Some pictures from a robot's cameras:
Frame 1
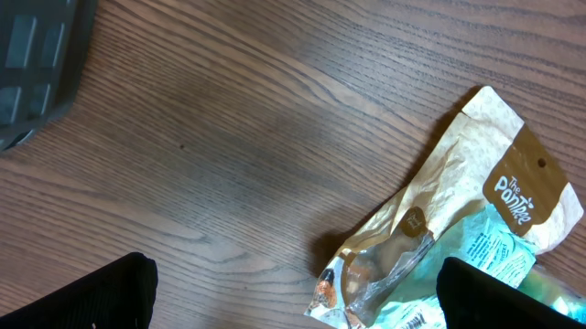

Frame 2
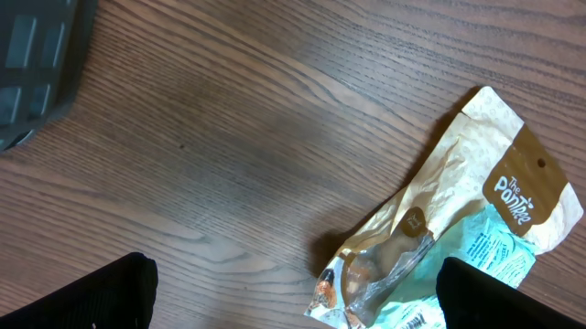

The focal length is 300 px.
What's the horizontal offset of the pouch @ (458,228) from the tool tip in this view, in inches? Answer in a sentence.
In the left-right direction, the pouch @ (458,228) is displaced from the claw by 4.5 inches to the right.

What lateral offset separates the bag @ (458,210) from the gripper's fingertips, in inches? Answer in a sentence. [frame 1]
The left/right gap between the gripper fingers and the bag @ (458,210) measures 4.6 inches to the right.

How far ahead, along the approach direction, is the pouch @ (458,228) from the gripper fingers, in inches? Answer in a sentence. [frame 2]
Along the tool axis, the pouch @ (458,228) sits beyond the tool tip by 3.7 inches.

